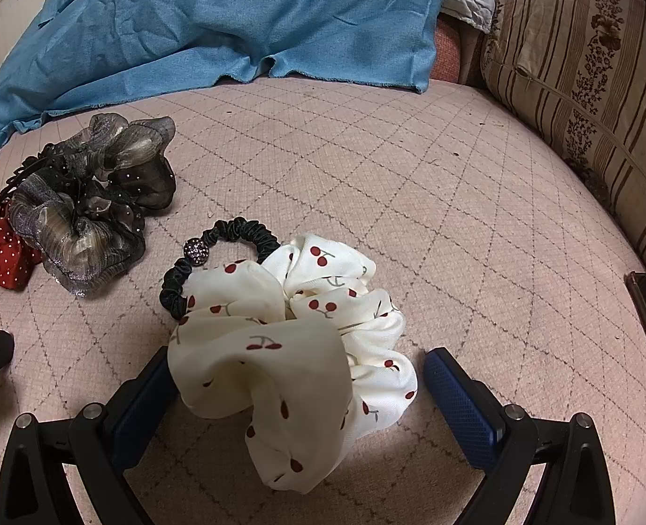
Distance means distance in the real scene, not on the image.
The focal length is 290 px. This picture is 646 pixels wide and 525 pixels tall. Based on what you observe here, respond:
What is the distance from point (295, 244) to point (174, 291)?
0.201ft

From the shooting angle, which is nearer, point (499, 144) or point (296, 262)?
point (296, 262)

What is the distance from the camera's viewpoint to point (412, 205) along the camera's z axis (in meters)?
0.172

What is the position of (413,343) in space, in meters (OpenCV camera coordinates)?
(0.039, 0.035, 0.116)

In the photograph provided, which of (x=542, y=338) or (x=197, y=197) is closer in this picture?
(x=542, y=338)

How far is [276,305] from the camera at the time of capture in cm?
8.5

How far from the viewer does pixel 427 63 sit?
0.329 meters

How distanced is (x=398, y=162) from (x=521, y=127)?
29.7 cm

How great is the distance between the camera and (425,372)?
106 mm

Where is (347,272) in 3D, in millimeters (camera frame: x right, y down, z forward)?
(9, 3, 102)

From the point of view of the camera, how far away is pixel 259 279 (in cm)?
8.3

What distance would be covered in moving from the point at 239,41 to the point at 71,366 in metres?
0.432

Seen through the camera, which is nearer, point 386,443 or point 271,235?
point 386,443

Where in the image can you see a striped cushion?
[591, 83]

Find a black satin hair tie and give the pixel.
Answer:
(225, 247)

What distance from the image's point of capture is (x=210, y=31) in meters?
0.289

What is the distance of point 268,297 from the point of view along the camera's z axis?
83mm

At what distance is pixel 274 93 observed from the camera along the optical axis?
0.921 ft

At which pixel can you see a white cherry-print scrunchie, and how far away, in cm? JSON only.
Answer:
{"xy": [290, 346], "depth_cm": 6.2}

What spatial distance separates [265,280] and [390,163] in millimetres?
154
